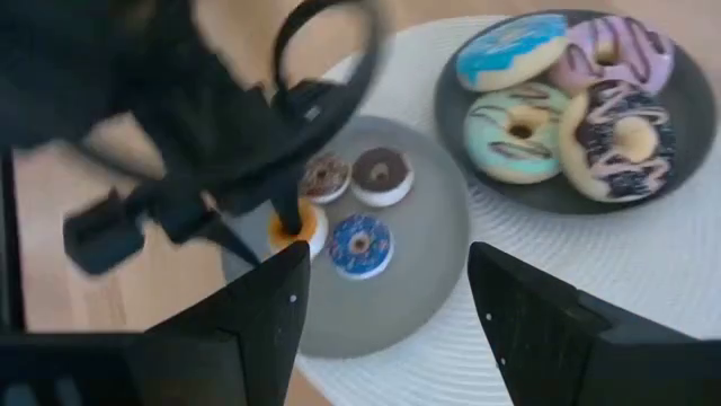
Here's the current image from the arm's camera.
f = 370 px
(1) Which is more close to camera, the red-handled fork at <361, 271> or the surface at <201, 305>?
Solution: not in this picture
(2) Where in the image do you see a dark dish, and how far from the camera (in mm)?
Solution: <681, 169>, 247 millimeters
